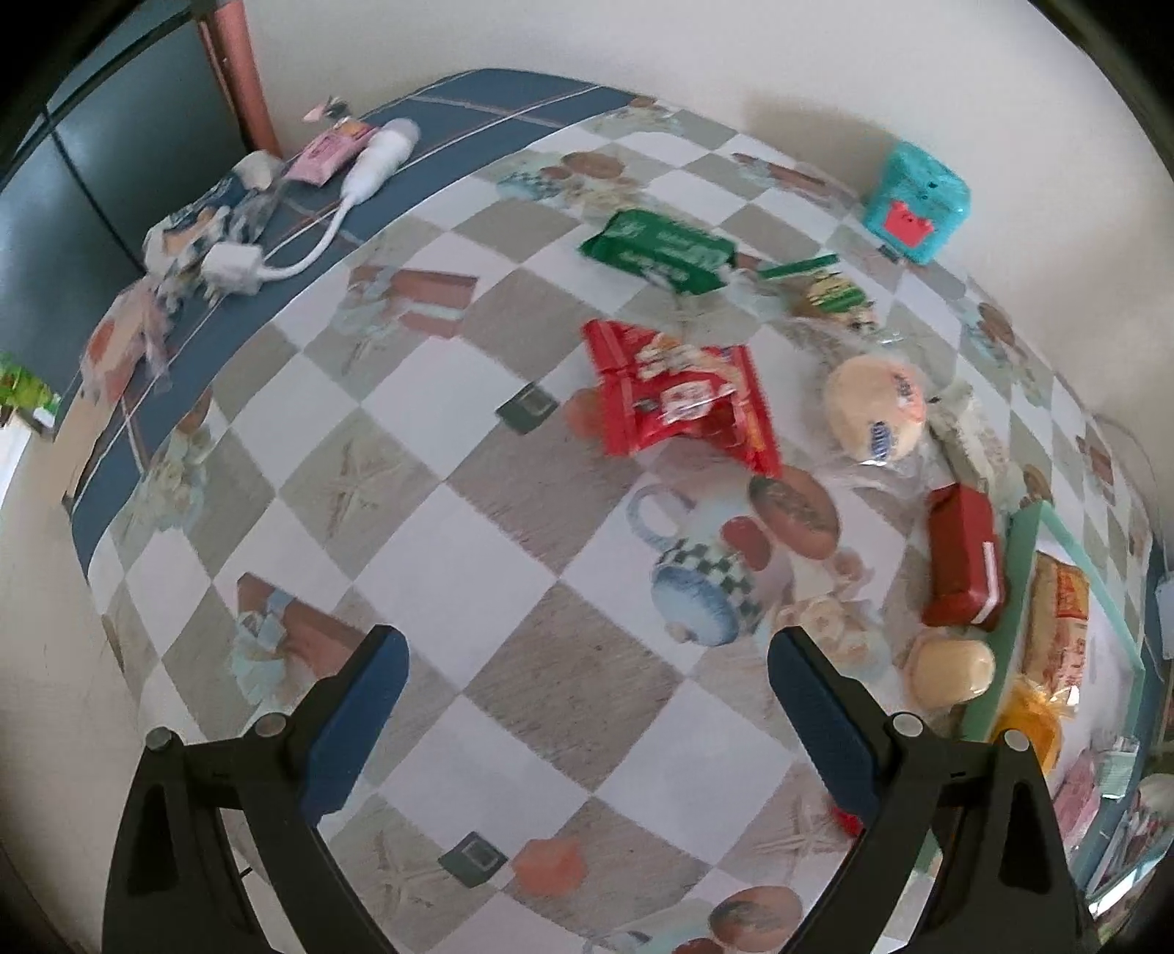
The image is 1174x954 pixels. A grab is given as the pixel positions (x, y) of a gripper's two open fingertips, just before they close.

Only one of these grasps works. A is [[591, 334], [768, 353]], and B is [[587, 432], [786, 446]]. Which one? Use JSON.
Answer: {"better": "B", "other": "finger_hits_object"}

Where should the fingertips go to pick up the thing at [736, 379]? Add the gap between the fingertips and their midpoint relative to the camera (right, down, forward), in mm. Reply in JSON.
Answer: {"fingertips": [[584, 404], [774, 401]], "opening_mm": 90, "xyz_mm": [44, -45, 193]}

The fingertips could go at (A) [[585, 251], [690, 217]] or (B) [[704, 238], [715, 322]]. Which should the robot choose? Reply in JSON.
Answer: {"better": "B", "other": "finger_hits_object"}

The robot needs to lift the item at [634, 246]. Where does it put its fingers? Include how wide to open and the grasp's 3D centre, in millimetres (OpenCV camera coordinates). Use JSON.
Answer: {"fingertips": [[650, 304], [745, 257]], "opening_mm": 87, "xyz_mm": [69, -133, 234]}

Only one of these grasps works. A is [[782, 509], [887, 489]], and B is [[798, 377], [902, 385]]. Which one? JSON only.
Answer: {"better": "B", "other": "slips"}

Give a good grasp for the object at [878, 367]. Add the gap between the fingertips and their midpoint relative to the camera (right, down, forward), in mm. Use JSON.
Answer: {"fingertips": [[831, 476], [919, 462]], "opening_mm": 66, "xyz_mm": [146, -17, 188]}

